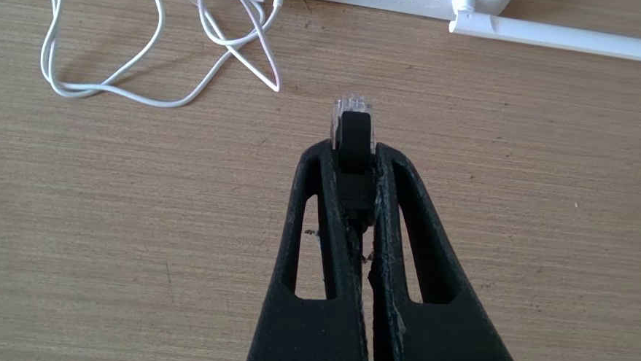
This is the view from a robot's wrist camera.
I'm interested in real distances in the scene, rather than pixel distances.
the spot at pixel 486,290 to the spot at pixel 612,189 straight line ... 10.9 cm
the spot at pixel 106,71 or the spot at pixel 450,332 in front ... the spot at pixel 450,332
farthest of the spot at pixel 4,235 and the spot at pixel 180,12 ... the spot at pixel 180,12
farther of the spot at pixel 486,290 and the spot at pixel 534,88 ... the spot at pixel 534,88
